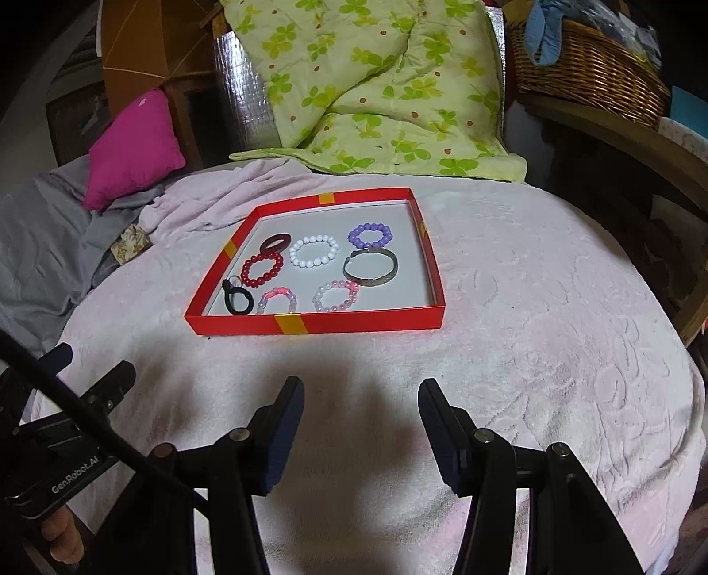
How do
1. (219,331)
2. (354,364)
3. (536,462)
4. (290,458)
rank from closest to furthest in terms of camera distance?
1. (536,462)
2. (290,458)
3. (354,364)
4. (219,331)

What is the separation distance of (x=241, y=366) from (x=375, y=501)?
0.172m

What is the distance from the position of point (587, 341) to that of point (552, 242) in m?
0.195

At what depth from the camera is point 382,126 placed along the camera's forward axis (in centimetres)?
63.6

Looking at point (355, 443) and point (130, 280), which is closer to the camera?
point (355, 443)

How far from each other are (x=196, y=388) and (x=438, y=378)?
0.750 ft

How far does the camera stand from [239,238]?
372mm

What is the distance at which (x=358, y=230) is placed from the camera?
35.6 centimetres

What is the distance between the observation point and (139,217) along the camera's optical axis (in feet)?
1.746

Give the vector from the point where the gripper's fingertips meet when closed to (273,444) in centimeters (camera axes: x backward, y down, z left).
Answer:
(5.4, 0.5, 2.8)

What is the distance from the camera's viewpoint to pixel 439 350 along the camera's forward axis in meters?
0.231

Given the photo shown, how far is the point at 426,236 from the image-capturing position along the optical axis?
0.308m

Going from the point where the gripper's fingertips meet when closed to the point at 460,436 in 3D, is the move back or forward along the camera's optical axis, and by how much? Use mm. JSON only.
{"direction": "back", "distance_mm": 52}

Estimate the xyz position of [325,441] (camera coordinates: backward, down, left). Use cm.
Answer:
(-18.5, 9.7, 2.5)

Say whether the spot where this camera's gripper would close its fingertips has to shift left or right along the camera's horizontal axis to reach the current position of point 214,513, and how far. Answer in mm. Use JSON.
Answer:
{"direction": "left", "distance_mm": 35}

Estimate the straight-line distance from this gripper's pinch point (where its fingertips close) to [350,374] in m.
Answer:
0.096

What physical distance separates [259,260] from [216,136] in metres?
0.865

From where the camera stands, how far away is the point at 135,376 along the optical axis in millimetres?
133

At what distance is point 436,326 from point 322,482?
16.5cm

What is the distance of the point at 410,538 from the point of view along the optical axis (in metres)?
0.129

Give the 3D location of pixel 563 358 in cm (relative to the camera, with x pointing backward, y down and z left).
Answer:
(-20.9, 4.6, -20.1)

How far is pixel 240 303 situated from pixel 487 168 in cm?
58.7

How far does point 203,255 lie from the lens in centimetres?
40.2

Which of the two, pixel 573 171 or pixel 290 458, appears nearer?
pixel 290 458

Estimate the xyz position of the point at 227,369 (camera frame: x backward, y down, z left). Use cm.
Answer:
(-24.1, 5.7, 12.9)

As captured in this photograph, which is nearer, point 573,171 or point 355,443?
point 355,443

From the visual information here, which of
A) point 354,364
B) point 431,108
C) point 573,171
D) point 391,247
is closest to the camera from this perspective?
point 354,364
